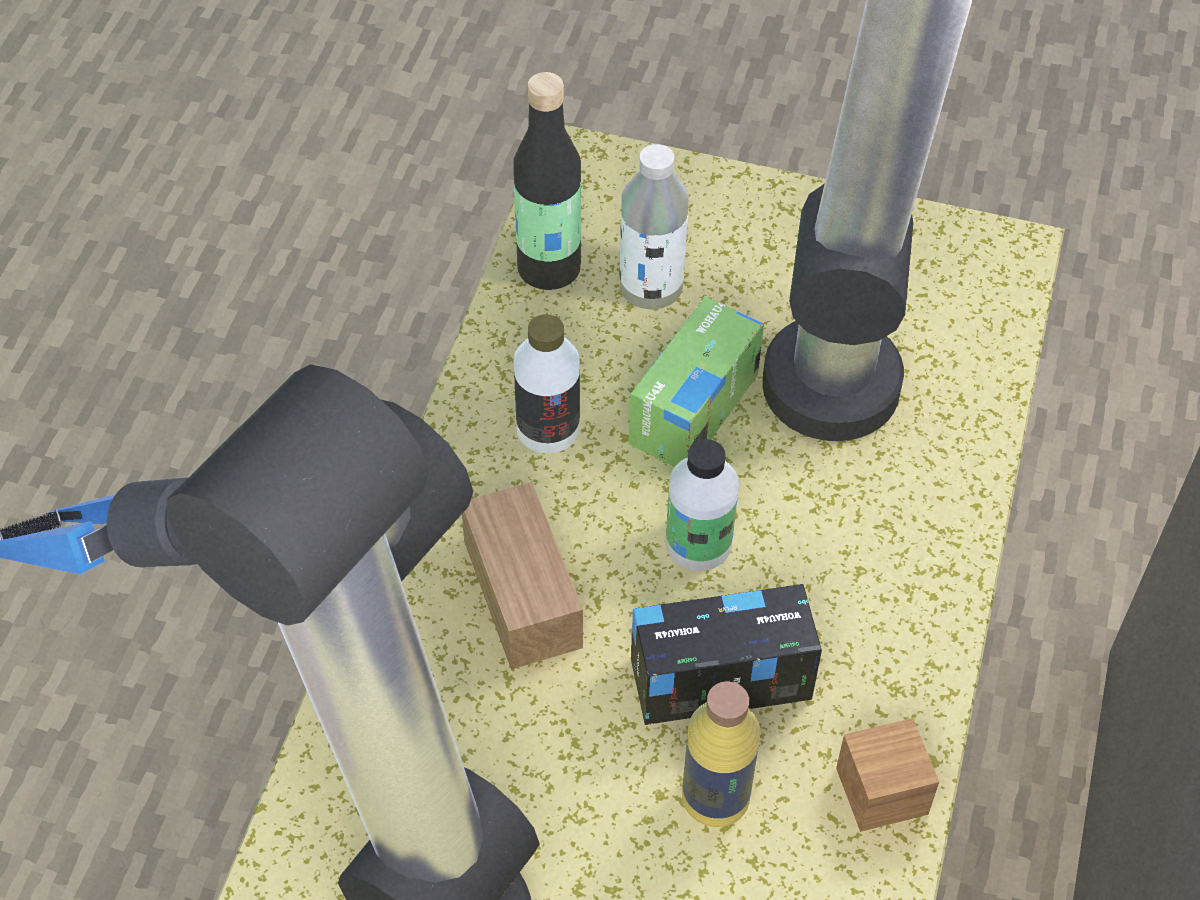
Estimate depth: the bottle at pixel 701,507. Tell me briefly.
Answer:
Looks like 1.56 m.
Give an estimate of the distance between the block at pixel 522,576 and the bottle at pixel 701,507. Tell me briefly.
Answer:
Estimated: 0.15 m.
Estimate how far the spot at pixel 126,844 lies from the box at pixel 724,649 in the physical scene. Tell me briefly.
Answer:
It's about 1.05 m.
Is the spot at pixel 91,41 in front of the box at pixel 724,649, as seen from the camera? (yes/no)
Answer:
no
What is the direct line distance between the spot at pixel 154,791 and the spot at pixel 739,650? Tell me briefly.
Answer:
About 1.06 m, straight-line.
